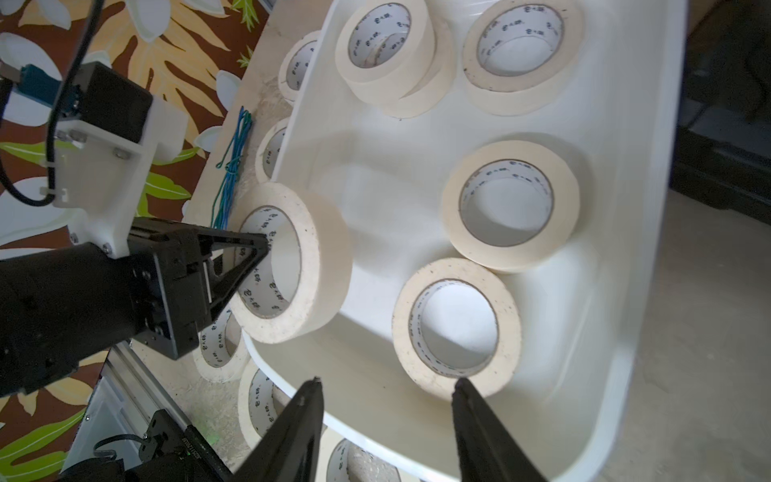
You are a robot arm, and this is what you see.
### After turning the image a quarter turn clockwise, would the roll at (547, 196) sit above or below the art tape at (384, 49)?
below

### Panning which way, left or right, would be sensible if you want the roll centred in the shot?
right

